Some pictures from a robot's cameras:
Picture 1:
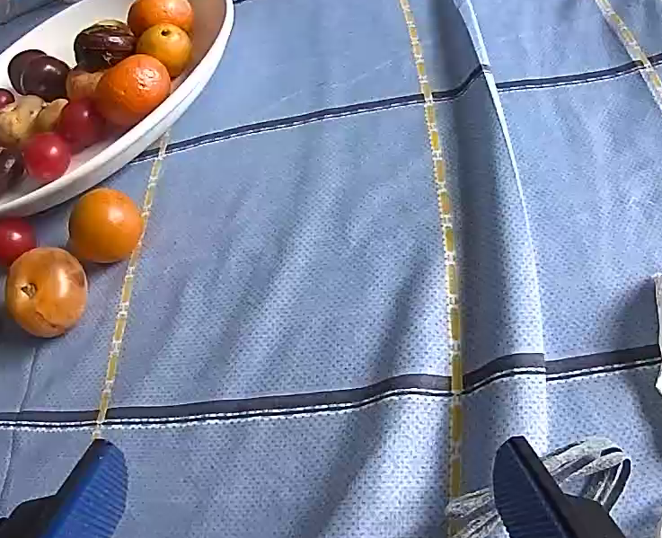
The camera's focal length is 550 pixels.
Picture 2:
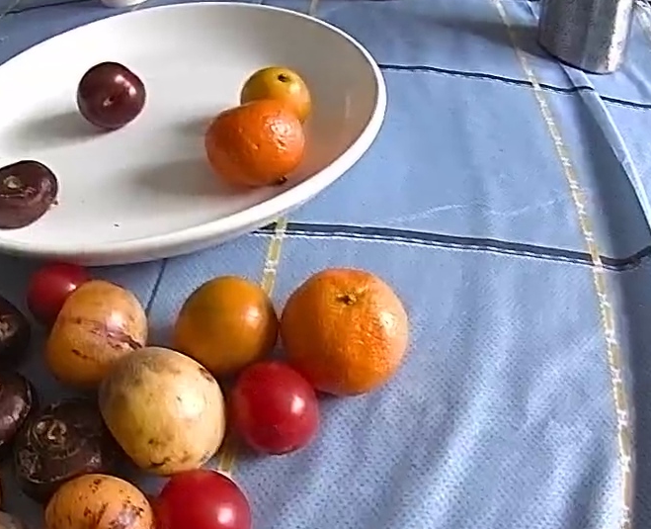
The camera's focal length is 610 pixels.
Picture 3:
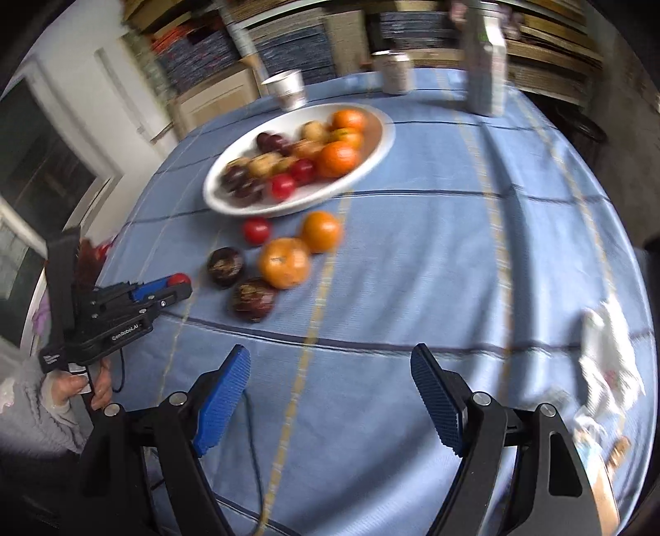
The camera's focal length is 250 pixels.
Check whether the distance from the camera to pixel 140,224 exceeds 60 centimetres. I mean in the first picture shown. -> no
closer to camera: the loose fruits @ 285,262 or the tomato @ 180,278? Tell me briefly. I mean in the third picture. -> The loose fruits is nearer the lens.
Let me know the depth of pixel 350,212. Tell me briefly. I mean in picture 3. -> Approximately 25.5 centimetres.
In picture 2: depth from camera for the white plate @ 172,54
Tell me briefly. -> 39.6 centimetres, roughly.
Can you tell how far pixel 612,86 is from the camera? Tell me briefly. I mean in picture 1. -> That's 26.6 centimetres.
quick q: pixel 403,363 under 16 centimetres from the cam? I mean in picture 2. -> no
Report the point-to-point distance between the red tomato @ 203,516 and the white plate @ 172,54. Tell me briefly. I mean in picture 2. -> Best guess: 32.3 centimetres.
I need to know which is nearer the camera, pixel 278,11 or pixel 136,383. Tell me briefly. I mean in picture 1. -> Pixel 136,383 is closest.
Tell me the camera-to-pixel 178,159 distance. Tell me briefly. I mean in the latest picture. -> Depth: 50.0 centimetres.
